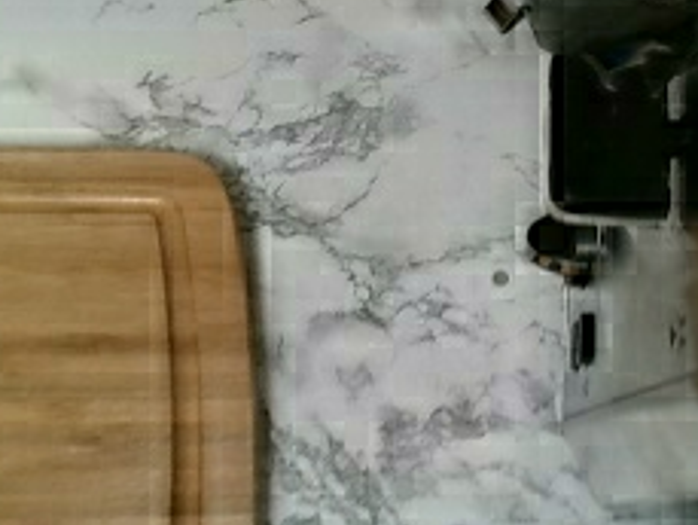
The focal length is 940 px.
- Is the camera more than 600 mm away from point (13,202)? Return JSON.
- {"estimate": false}
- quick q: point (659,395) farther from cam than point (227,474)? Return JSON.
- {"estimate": false}
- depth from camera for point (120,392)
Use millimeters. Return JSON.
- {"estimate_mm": 324}
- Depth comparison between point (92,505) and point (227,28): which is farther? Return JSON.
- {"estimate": "point (227,28)"}
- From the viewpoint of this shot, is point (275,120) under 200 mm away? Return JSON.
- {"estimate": false}
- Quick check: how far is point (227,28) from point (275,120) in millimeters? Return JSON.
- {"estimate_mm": 43}
